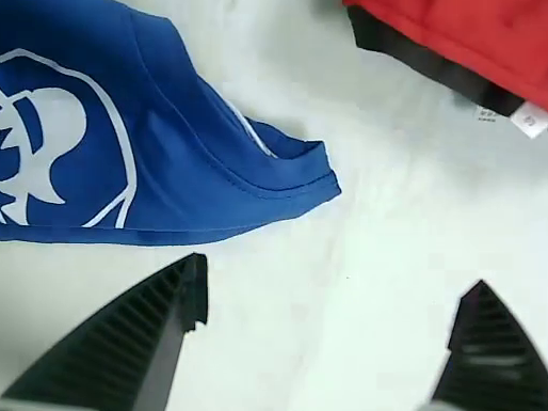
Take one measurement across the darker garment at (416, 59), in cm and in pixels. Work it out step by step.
Actual size ~ 8.0 cm
Edge pixels: (351, 22), (512, 113)
Size in pixels = sqrt((512 - 351)**2 + (113 - 22)**2) = 185 px
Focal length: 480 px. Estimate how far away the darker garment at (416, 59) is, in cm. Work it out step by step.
Distance = focal length * actual size / size in pixels = 480 * 8.0 / 185 = 20.8 cm
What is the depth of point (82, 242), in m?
0.245
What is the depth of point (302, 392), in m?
0.275
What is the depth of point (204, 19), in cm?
23.1
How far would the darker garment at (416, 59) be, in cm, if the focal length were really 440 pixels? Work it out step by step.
Distance = focal length * actual size / size in pixels = 440 * 8.0 / 185 = 19.0 cm
